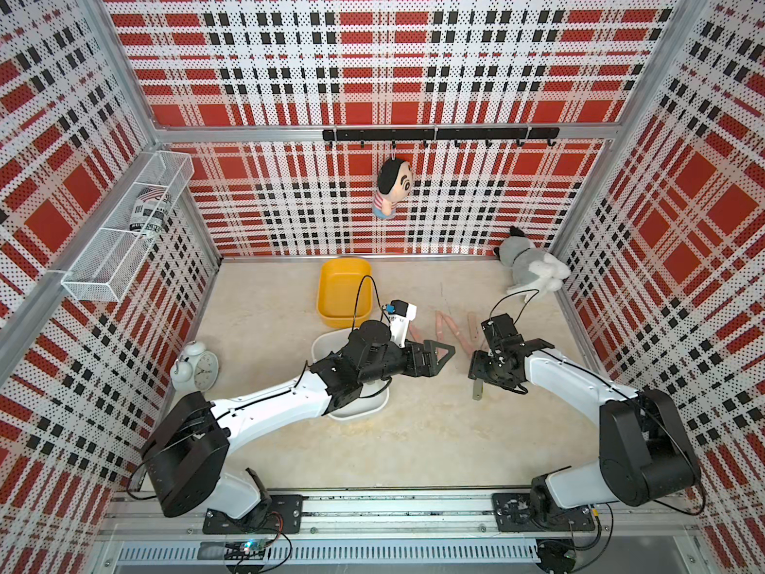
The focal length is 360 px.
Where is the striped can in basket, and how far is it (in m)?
(151, 207), 0.762 m
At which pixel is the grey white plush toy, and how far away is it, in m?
(536, 272), 1.044 m
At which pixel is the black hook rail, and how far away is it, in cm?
(455, 134), 90.8 cm
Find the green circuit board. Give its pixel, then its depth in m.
(252, 548), 0.707 m
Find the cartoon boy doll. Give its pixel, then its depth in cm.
(395, 177), 92.0 cm
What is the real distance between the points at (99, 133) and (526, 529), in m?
1.209
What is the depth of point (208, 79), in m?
0.832
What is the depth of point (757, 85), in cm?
61.5
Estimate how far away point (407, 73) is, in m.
0.823
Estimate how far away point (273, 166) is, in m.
1.010
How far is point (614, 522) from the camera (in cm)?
68.6
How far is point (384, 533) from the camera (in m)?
0.734
